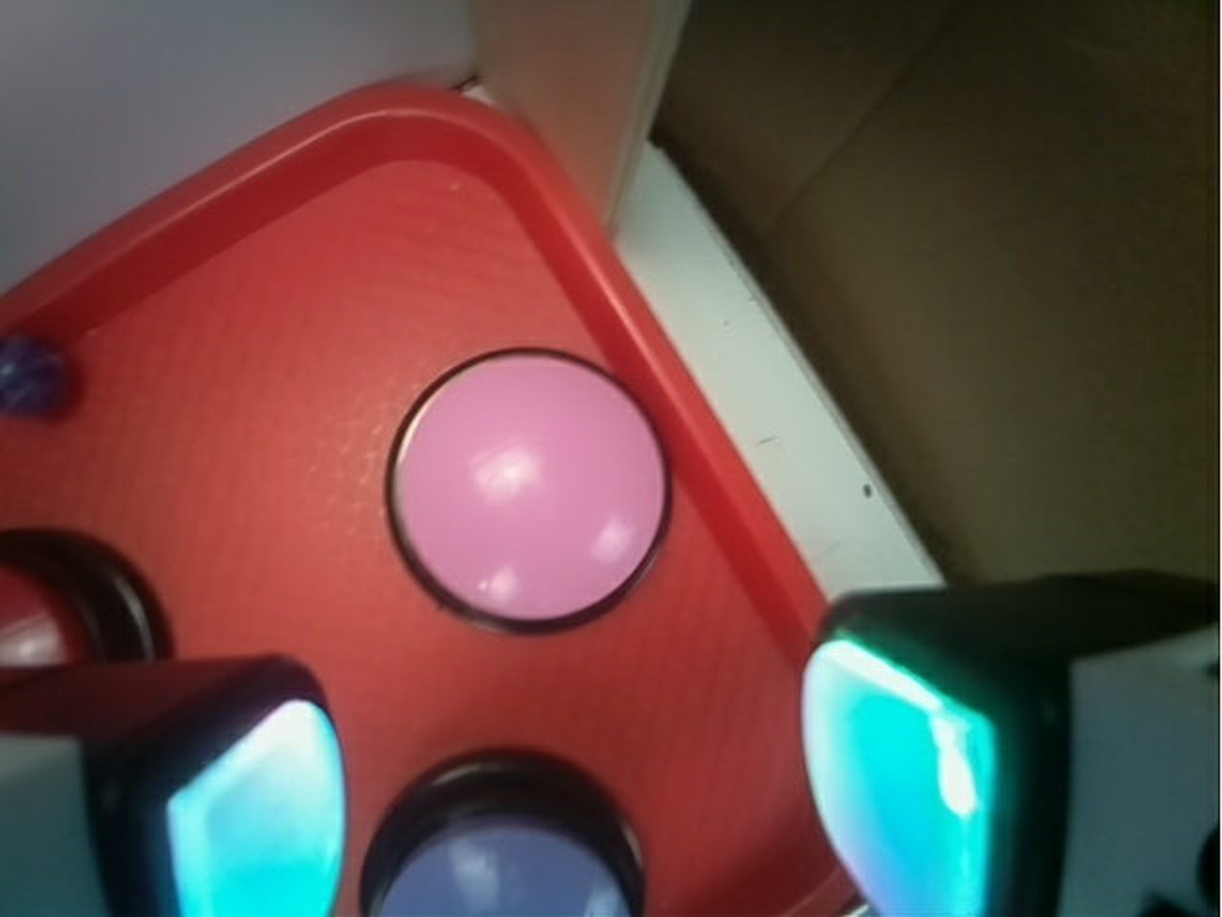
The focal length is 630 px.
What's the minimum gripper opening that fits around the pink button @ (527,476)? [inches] 2.9
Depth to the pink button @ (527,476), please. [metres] 0.168
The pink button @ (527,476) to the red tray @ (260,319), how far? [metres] 0.105
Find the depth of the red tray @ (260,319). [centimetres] 19.7
